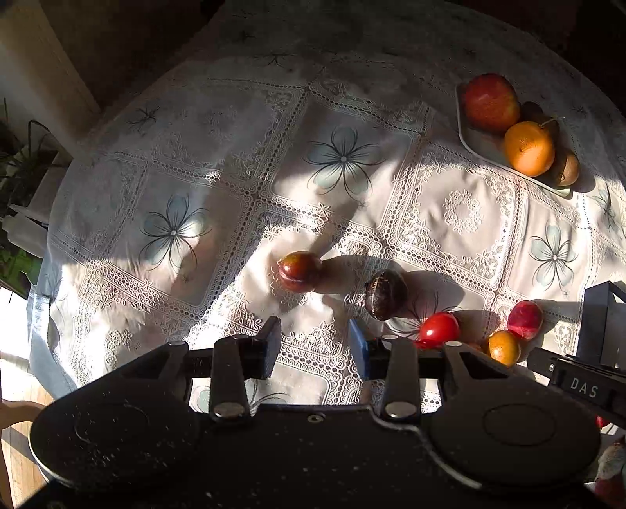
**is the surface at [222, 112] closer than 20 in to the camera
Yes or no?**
Yes.

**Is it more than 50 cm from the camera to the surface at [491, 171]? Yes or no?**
No.

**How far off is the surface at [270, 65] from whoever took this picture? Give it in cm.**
Looks like 28.0 cm.

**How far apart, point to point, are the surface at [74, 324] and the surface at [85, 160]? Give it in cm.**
Just about 20.8 cm.

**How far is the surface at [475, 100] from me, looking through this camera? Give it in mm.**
Its depth is about 258 mm.

